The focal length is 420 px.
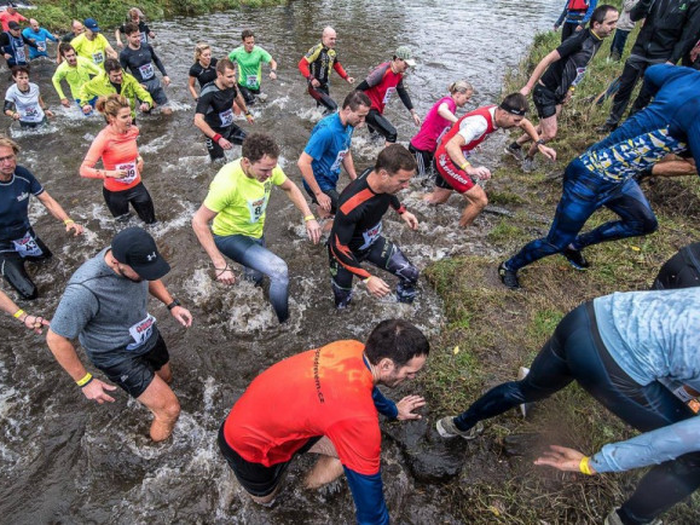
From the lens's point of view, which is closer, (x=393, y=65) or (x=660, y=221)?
(x=660, y=221)

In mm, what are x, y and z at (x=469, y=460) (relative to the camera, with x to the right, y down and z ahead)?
(893, 1486, 3207)

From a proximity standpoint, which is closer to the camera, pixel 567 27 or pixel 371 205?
pixel 371 205

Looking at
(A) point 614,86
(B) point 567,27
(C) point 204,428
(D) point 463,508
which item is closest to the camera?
(D) point 463,508

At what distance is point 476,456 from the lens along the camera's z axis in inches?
126

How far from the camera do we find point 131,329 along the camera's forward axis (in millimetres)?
3119

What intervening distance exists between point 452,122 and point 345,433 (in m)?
4.89

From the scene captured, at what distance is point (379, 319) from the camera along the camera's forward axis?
4637mm

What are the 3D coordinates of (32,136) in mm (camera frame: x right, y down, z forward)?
(-6412, -2543, 8180)

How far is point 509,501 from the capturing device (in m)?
2.92

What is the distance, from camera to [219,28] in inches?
613

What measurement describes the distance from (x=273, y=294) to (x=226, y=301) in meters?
0.90

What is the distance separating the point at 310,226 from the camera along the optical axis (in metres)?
4.21

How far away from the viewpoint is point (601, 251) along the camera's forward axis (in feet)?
16.5

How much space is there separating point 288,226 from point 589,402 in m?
4.29

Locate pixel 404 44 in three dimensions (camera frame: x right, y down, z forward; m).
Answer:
(1.80, -7.36, 14.28)

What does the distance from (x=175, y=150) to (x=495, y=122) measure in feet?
19.3

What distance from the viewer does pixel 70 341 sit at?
2766 millimetres

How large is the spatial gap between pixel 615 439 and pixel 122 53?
1055cm

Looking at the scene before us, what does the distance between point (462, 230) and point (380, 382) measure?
408 centimetres

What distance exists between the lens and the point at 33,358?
412 centimetres

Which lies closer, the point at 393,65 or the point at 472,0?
the point at 393,65

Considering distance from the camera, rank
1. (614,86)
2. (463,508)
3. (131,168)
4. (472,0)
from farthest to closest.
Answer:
(472,0) → (614,86) → (131,168) → (463,508)
